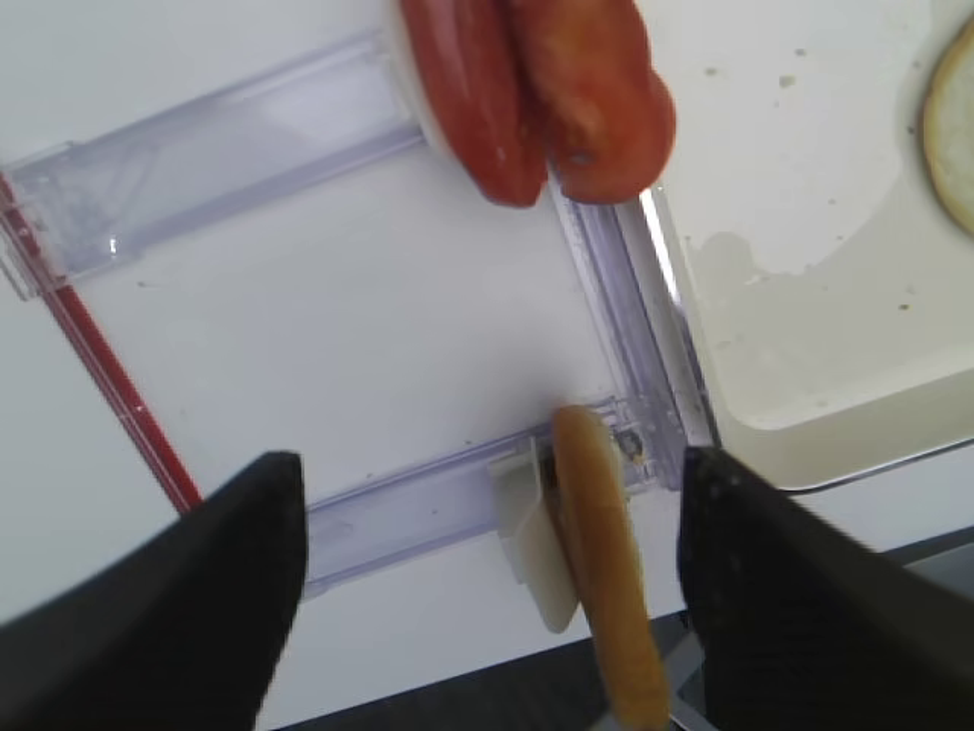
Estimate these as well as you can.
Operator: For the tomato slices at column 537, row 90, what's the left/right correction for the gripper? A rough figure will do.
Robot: Right by 12 mm.
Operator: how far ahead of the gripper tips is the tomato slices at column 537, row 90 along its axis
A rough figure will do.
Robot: Approx. 91 mm.
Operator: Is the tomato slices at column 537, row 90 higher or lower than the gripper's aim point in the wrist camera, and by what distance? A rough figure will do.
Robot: Up by 58 mm.
